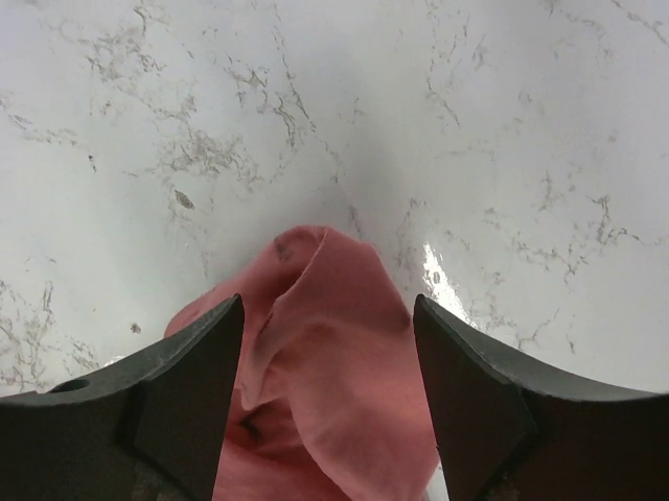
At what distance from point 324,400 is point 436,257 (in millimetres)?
96

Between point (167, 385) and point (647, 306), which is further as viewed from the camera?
point (647, 306)

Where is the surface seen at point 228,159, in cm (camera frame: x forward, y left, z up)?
(21.5, 5.5, 4.9)

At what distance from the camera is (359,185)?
211mm

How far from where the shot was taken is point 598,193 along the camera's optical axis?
202mm

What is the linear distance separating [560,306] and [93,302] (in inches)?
10.12

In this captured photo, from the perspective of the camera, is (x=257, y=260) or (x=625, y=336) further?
(x=625, y=336)

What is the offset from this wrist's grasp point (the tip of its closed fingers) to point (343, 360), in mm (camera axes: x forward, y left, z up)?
(6, -6, -21)

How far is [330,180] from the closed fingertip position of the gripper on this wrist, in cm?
8.6

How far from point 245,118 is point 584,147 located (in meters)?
0.17

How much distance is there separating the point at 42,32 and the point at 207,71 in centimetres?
9.2

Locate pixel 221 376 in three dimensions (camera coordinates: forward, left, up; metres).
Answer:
(0.119, 0.032, -0.036)

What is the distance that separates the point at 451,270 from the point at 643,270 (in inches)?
3.79

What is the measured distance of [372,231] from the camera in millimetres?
214

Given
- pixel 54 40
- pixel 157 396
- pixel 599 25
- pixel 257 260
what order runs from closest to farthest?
pixel 157 396, pixel 257 260, pixel 599 25, pixel 54 40

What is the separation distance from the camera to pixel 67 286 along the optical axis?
0.765 ft

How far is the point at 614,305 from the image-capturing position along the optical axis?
20.9 centimetres

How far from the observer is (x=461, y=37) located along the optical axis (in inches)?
7.78

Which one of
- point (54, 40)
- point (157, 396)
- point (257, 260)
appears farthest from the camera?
point (54, 40)

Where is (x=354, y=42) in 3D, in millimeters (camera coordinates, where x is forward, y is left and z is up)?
(202, -11, 104)

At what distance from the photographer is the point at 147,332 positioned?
0.23 meters

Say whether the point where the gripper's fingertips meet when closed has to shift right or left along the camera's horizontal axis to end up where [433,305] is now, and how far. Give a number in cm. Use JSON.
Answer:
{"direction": "right", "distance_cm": 3.5}

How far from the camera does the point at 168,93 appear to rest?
21.3cm

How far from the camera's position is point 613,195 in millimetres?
201

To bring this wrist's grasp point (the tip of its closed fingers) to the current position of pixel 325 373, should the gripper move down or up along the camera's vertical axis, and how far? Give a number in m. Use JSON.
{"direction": "down", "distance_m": 0.025}

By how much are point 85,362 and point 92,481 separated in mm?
212

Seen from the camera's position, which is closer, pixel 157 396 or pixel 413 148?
pixel 157 396
